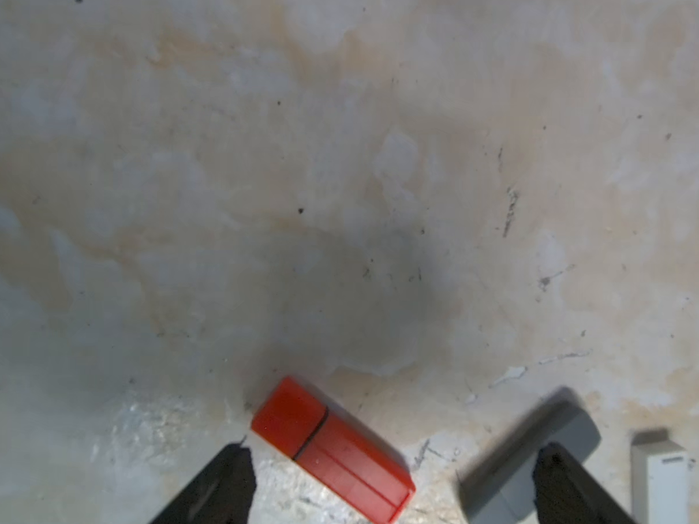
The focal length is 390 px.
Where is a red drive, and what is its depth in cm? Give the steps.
Location: (296, 422)
Endpoints: (267, 400), (404, 506)
Apparent span = sqrt((404 - 267)**2 + (506 - 400)**2) = 173 px
Actual span ~ 5.4 cm
Distance = focal length * actual span / apparent span = 390 * 5.4 / 173 = 12.2 cm
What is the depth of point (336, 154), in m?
0.13
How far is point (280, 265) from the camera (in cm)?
12.4
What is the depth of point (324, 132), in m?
0.13
